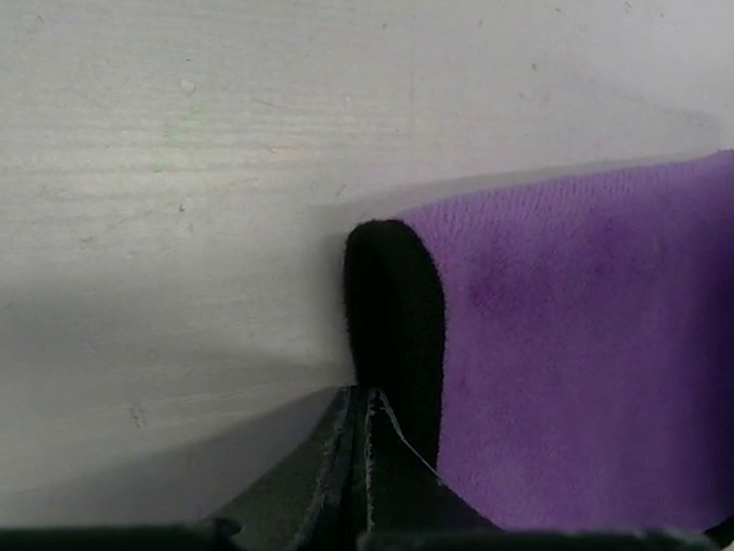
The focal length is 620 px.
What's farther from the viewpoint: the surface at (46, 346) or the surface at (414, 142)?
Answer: The surface at (414, 142) sits farther back.
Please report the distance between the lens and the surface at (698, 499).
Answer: The surface at (698, 499) sits about 7.9 inches away.
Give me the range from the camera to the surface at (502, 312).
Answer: The surface at (502, 312) sits about 6.2 inches away.
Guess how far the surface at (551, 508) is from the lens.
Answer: Its depth is about 6.7 inches.
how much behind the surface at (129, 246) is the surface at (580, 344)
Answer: 1.7 inches farther.
